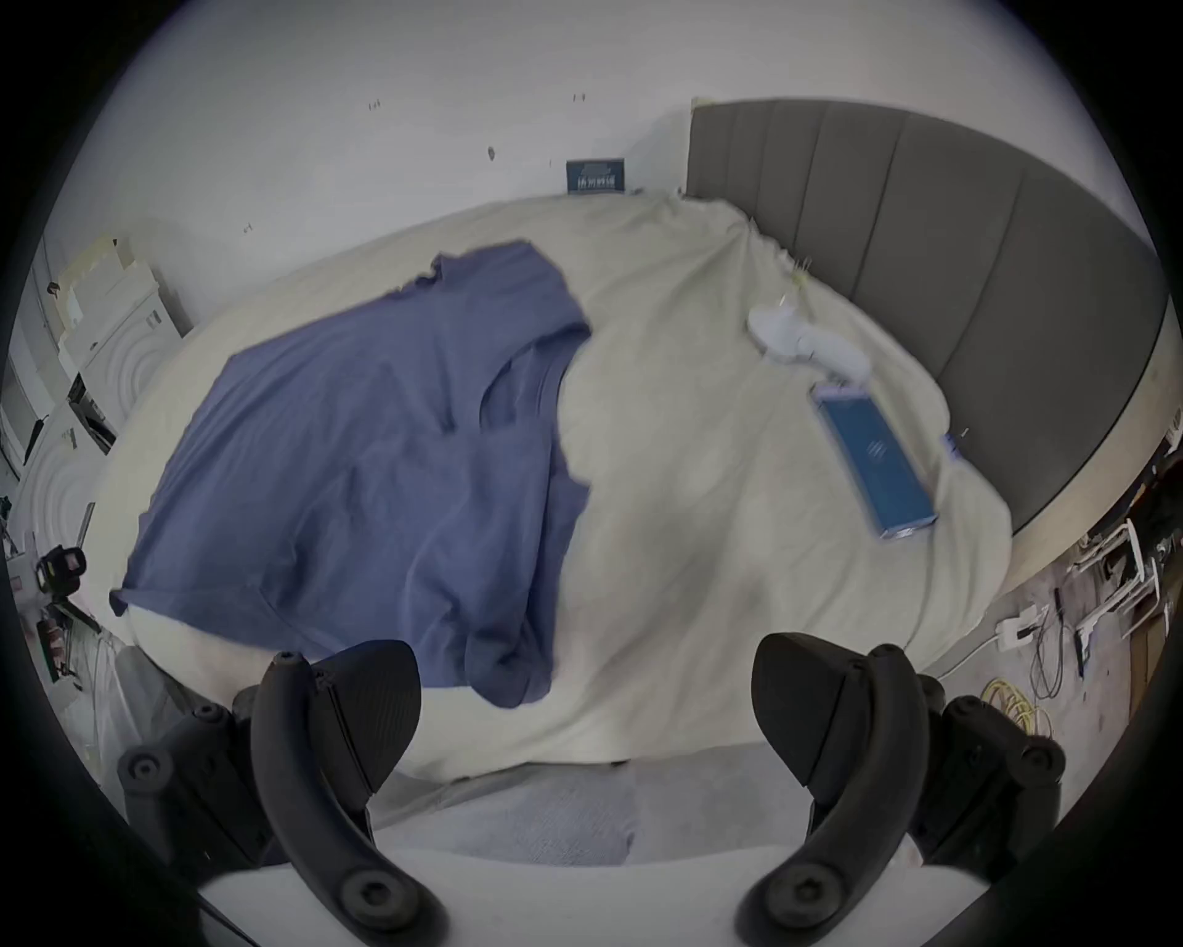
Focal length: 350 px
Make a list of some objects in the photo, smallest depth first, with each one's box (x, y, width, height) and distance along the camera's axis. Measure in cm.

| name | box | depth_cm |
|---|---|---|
| blue rectangular box | [812, 385, 125, 154] | 20.3 |
| blue shirt | [111, 242, 478, 465] | 24.7 |
| white handheld device | [747, 302, 124, 84] | 29.4 |
| blue rectangular box | [566, 159, 59, 35] | 82.5 |

